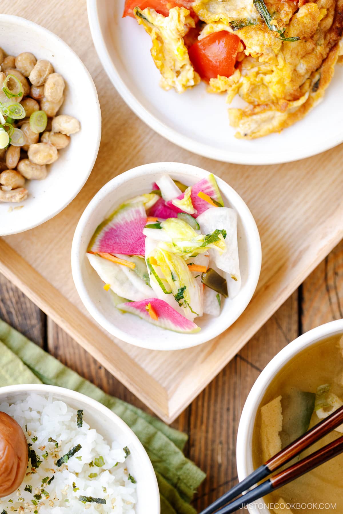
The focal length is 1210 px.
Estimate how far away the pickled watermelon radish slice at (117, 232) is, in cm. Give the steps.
Edges: (87, 248), (145, 247)
Actual size ~ 3.0 cm
Size in pixels = sqrt((145 - 87)**2 + (248 - 247)**2) = 58 px
Distance from the camera = focal length * actual size / size in pixels = 1210 * 3.0 / 58 = 62.6 cm
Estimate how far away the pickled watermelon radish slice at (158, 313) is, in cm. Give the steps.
Edges: (128, 301), (197, 332)
Actual size ~ 3.9 cm
Size in pixels = sqrt((197 - 128)**2 + (332 - 301)**2) = 76 px
Distance from the camera = focal length * actual size / size in pixels = 1210 * 3.9 / 76 = 62.1 cm
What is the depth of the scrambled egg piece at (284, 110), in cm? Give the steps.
Edges: (229, 124), (339, 57)
Actual size ~ 6.8 cm
Size in pixels = sqrt((339 - 229)**2 + (124 - 57)**2) = 129 px
Distance from the camera = focal length * actual size / size in pixels = 1210 * 6.8 / 129 = 63.8 cm
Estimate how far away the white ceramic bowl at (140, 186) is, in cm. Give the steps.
Edges: (71, 256), (262, 256)
Actual size ~ 9.9 cm
Size in pixels = 262 - 71 = 191 px
Distance from the camera = focal length * actual size / size in pixels = 1210 * 9.9 / 191 = 62.7 cm
